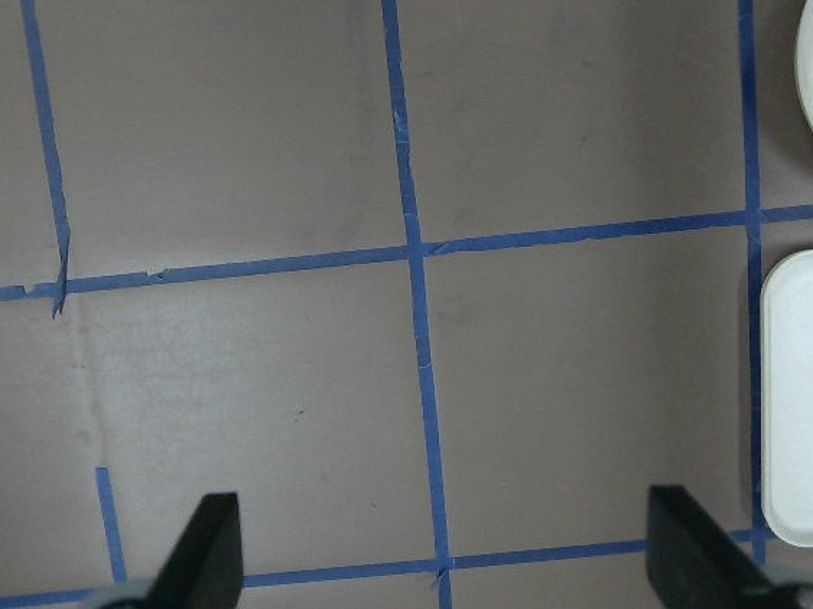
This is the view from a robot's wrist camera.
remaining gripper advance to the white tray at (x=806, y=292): 0.321 metres.
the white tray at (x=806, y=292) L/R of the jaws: Right.
